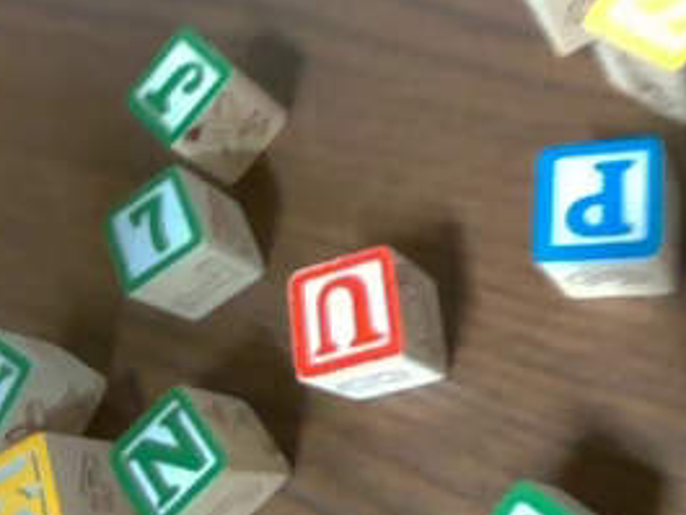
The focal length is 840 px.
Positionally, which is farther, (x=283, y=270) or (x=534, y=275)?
(x=283, y=270)

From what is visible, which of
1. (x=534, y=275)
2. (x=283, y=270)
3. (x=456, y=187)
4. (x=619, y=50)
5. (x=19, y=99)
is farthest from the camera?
(x=19, y=99)

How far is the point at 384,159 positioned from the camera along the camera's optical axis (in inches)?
10.32

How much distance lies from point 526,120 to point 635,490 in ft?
0.359

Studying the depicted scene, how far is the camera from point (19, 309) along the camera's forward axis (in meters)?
0.317

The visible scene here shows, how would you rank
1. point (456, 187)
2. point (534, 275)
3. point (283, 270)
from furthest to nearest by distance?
point (283, 270), point (456, 187), point (534, 275)

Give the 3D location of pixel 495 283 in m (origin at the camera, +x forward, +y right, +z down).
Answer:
(0.231, 0.043, 0.007)

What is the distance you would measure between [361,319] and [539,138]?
0.249ft

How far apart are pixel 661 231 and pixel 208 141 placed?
0.144 meters

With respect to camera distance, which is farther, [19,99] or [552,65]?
[19,99]

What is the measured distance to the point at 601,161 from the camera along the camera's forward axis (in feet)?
0.637

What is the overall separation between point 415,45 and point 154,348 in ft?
0.417

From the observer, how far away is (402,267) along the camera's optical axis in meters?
0.217

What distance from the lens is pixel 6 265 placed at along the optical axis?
0.328m

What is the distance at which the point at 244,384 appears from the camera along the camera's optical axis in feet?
0.855

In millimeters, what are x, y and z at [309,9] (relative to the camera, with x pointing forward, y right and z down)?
(296, -9, -83)

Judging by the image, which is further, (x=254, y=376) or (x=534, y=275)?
(x=254, y=376)

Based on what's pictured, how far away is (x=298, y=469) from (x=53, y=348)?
98 mm

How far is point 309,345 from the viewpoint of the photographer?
218 millimetres

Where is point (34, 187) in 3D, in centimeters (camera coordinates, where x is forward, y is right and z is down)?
(33.3, -11.0, -2.4)

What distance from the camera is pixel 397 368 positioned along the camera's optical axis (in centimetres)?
21.4

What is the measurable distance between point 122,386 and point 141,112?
0.086 metres

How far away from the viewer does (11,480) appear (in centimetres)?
25.1
